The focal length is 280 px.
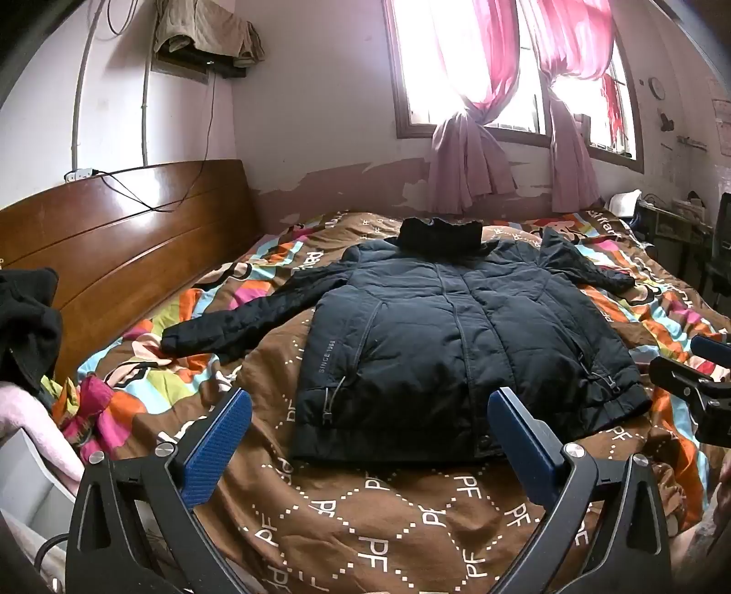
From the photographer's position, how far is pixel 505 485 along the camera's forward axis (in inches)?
9.17

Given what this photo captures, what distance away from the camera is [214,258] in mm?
1047

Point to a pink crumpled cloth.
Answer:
[87, 411]

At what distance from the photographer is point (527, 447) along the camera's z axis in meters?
0.072

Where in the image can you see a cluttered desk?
(676,220)

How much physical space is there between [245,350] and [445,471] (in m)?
0.422

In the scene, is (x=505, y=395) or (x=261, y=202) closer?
(x=505, y=395)

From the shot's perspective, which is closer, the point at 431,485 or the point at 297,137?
the point at 431,485

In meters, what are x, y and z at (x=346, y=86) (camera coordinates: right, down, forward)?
(-0.111, -1.147, 1.133)

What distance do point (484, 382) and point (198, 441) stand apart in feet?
1.013

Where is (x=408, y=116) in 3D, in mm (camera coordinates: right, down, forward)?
(208, -971, 1192)

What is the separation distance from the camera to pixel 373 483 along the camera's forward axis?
0.249 m

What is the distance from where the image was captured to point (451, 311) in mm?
442

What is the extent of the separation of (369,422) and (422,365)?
90mm

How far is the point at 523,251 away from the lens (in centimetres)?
65.8

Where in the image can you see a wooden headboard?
(119,238)

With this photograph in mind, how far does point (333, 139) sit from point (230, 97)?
2.330 ft

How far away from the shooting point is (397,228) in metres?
1.110

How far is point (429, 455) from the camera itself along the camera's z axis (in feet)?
0.893

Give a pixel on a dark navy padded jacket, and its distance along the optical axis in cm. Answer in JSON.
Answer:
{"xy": [448, 338], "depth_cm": 36.3}

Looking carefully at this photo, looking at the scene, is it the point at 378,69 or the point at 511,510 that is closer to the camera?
the point at 511,510
